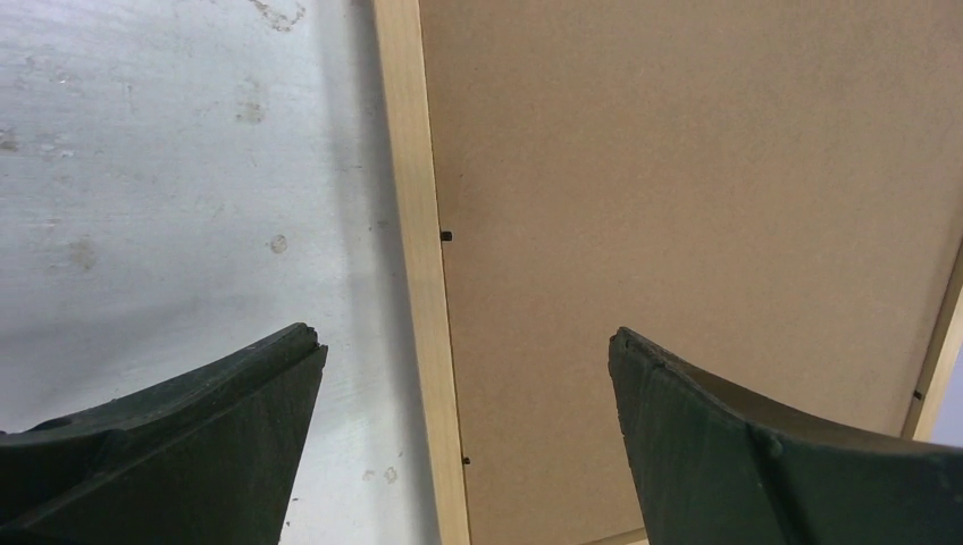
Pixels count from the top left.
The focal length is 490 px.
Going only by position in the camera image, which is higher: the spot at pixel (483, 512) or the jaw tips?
The jaw tips.
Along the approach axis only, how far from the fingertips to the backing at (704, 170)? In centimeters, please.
11.2 centimeters.
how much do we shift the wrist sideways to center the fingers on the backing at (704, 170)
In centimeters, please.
11.4 centimeters right.
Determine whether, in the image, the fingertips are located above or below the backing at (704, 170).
Below.
